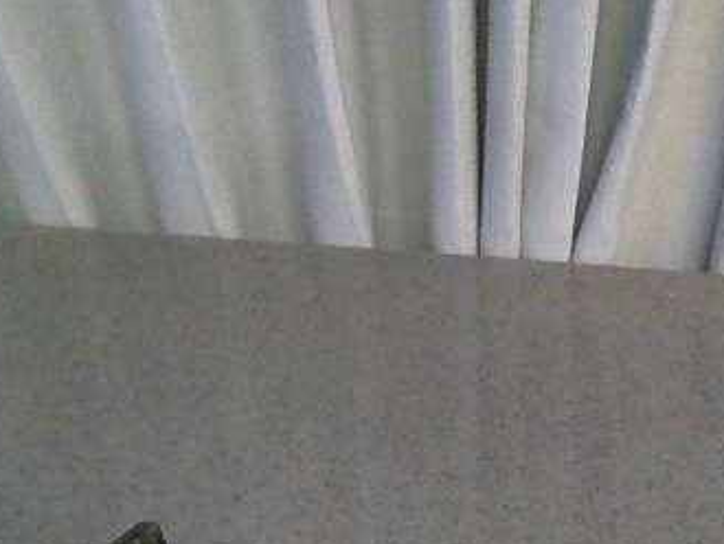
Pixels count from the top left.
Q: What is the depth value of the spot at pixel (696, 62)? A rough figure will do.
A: 23 inches or so.
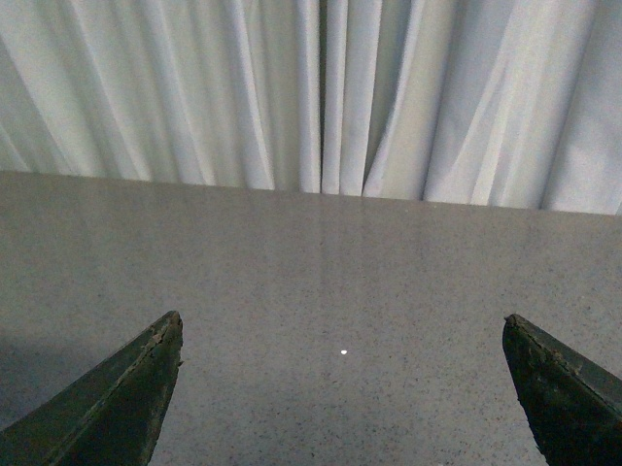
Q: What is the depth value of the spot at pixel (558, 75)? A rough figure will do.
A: 20 inches or so.
